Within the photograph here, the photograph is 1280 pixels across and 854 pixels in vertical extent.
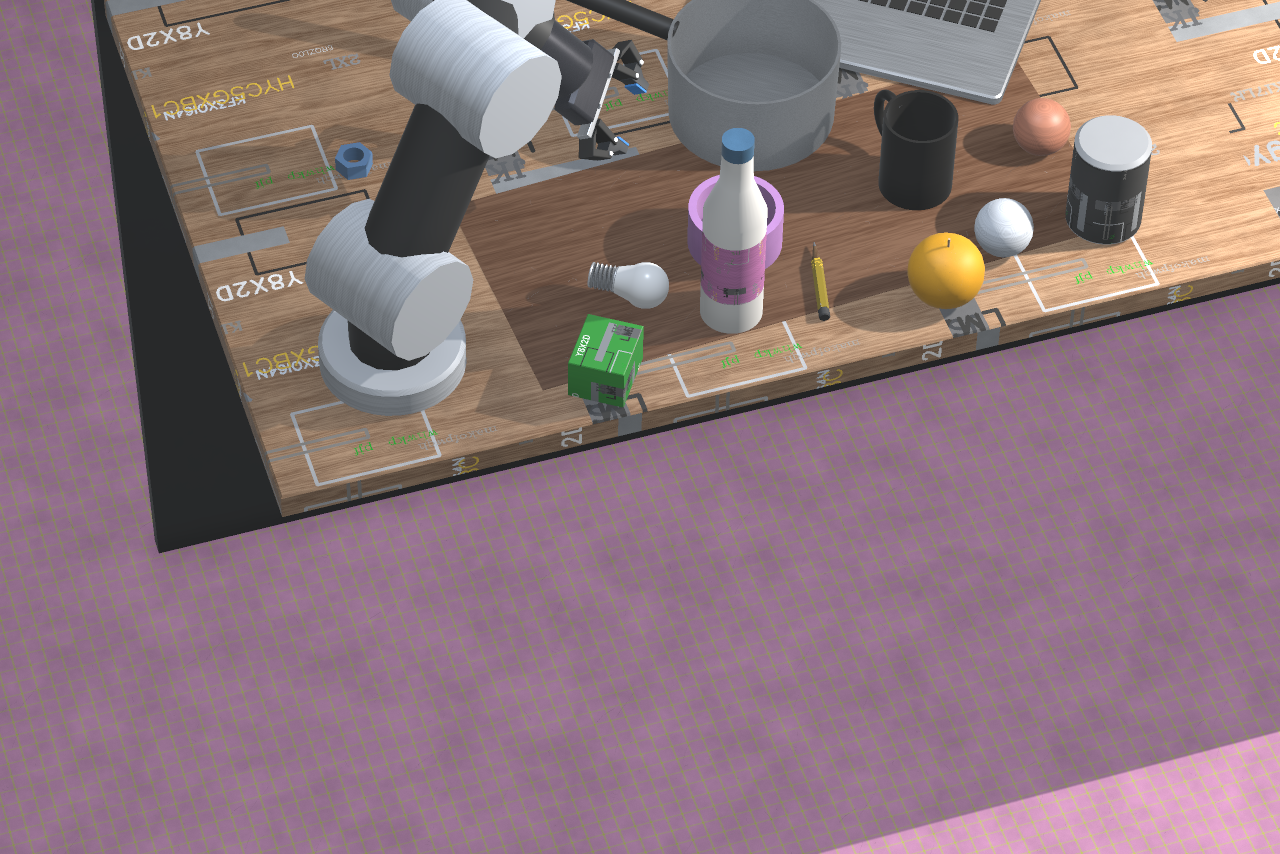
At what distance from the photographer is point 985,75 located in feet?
13.95

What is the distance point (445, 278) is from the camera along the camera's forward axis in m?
3.88

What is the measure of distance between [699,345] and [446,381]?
248 millimetres

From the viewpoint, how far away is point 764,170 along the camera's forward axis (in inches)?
164.51

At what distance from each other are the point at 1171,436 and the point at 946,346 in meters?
1.16

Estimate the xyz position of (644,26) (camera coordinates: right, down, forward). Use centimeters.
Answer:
(0.4, -39.3, 418.0)

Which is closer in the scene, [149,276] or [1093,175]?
[1093,175]

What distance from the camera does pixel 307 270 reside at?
391.3 centimetres

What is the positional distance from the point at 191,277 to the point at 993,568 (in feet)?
3.35

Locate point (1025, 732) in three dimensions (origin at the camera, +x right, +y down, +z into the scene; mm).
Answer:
(439, 348, 4850)

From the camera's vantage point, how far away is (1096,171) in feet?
13.27

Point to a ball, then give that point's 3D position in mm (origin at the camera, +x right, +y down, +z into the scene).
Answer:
[1004, 227], at (348, -190, 4064)

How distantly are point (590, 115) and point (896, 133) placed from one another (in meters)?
0.30

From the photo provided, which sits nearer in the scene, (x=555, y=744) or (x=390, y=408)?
(x=390, y=408)

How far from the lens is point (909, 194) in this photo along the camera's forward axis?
4.13m

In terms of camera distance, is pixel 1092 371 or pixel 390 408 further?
pixel 1092 371

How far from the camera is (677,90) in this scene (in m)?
4.16

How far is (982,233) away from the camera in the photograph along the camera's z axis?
407.6 cm

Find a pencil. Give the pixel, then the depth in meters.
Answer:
(820,285), 4.066 meters
